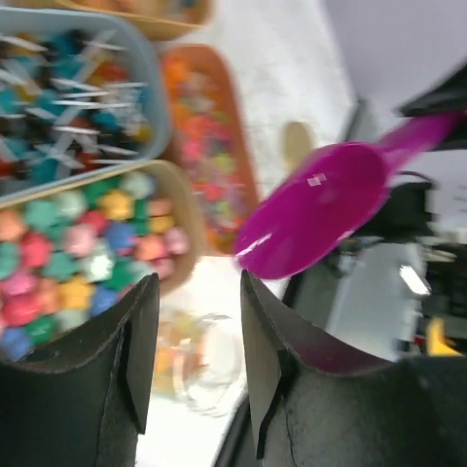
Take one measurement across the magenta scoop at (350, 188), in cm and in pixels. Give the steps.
Physical span: about 5.7 cm
Edges: (314, 151), (375, 213)
Apparent span = sqrt((375 - 314)^2 + (213 - 151)^2) = 87 px
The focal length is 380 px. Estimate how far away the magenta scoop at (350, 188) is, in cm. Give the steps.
Distance = focal length * physical span / apparent span = 380 * 5.7 / 87 = 24.9 cm
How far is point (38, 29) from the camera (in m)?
0.243
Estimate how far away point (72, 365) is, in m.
0.066
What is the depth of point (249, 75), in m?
0.466
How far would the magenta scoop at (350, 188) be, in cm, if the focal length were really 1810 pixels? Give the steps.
Distance = focal length * physical span / apparent span = 1810 * 5.7 / 87 = 118.6 cm
